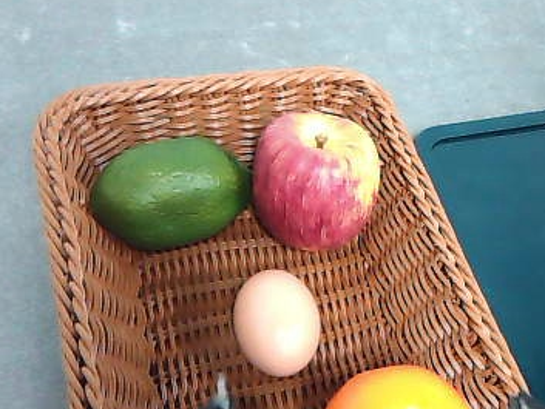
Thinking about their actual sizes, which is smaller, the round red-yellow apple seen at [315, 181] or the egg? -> The egg
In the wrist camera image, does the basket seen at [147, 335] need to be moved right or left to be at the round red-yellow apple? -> Right
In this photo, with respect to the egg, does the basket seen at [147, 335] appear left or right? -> Left
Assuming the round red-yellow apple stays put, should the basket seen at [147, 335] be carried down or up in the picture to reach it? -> Up
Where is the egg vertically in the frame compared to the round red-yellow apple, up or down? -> Down
